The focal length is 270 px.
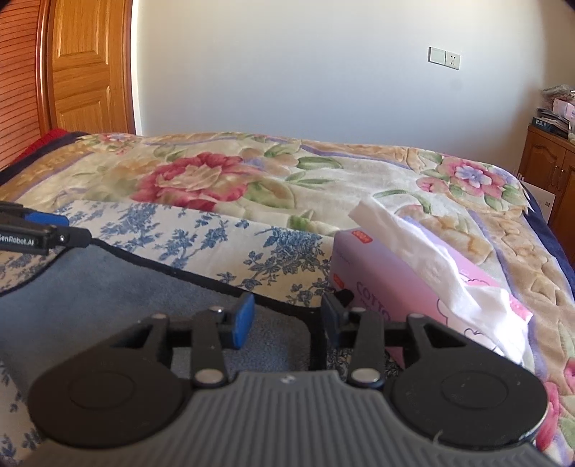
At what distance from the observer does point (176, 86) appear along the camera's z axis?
4.652ft

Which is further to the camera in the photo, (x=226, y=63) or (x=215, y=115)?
(x=215, y=115)

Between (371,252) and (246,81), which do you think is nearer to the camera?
(371,252)

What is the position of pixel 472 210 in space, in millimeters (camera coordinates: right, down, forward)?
(358, -49, 428)

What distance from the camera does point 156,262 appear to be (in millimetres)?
249

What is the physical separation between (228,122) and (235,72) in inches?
12.46

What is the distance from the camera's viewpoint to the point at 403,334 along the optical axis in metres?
0.083

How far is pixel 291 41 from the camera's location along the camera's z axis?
44.63 inches

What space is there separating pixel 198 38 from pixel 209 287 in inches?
65.31

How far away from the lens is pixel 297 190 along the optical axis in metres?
0.462

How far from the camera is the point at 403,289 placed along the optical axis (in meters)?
0.154

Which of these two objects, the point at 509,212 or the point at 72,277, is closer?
the point at 72,277

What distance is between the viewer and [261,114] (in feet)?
4.603

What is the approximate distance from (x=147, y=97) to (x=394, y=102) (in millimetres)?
1602

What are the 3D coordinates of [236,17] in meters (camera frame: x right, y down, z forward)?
(-0.297, -1.238, 1.107)

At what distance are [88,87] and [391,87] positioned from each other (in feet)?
5.775

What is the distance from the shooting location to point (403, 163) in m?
0.571

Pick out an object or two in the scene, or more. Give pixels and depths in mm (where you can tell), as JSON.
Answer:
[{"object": "pink tissue box", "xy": [413, 287], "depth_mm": 150}, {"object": "wooden door", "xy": [90, 64]}]
